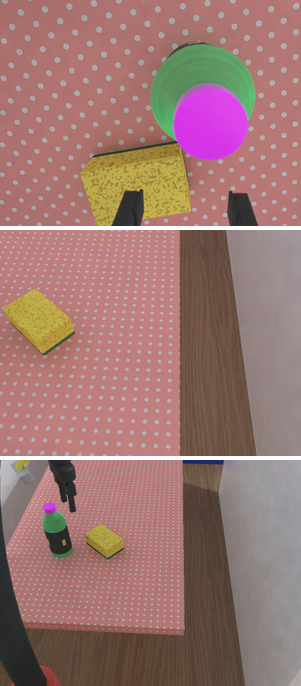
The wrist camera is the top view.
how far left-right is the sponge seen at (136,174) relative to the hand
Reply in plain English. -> Measured left/right from the fingertips, the sponge seen at (136,174) sits 4.6 centimetres left.
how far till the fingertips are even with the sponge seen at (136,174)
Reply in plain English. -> Ignoring sideways offset, the sponge seen at (136,174) is ahead of the fingertips along the tool axis by 9.7 centimetres.
